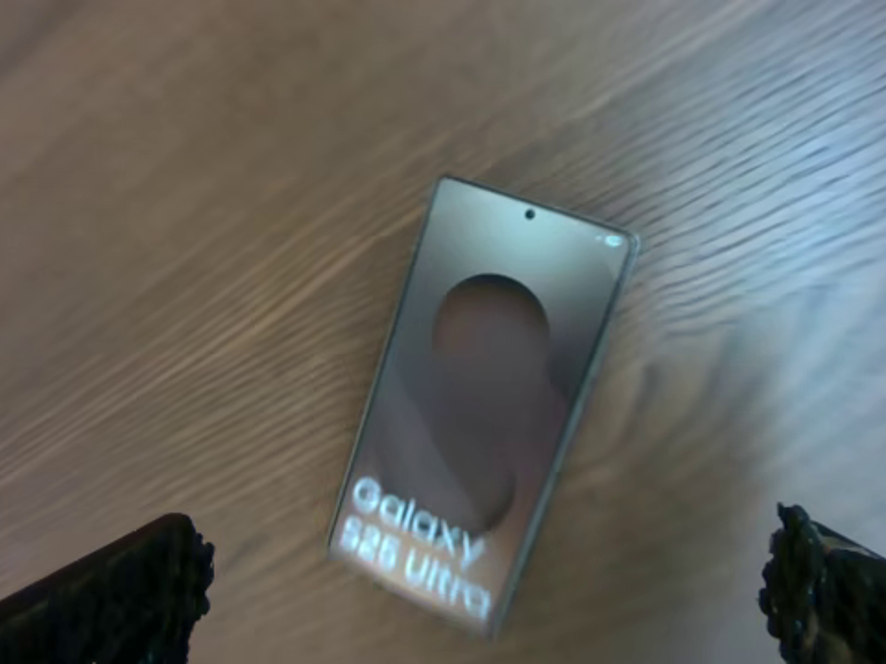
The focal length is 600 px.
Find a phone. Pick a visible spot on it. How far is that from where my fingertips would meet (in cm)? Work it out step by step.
Where the fingertips would meet: at (486, 545), depth: about 9.5 cm
Phone: at (521, 266), depth: about 21.6 cm
Forward = object depth - fingertip depth = 21.6 - 9.5 = 12.1 cm
Right of the fingertips: about 1.1 cm
Down from the fingertips: about -5.8 cm
Straight-line distance = sqrt(forward^2 + right^2 + down^2) = sqrt(12.1^2 + 1.1^2 + (-5.8)^2) = 13.5 cm
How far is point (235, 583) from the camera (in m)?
0.278
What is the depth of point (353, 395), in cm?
25.2
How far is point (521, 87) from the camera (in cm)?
22.1
